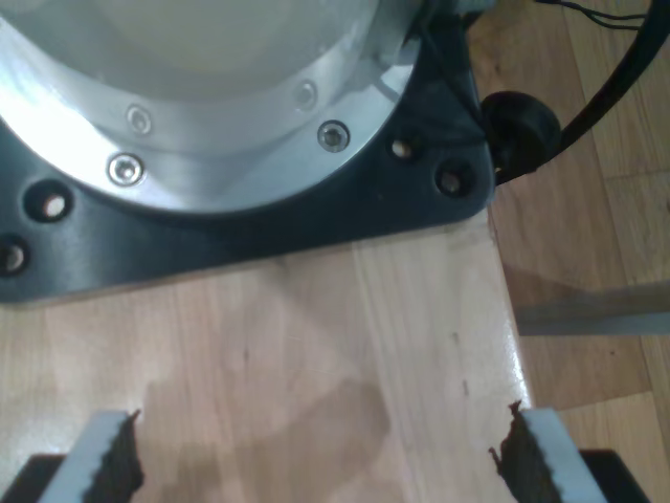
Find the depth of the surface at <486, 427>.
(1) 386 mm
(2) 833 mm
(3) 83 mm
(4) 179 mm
4
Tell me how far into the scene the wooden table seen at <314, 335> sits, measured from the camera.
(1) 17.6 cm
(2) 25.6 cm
1
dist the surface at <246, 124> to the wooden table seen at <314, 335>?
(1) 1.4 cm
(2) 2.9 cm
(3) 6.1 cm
3
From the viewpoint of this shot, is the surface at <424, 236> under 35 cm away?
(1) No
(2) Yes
2
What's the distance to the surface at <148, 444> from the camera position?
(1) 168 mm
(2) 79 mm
1
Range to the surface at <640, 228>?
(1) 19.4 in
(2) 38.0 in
2
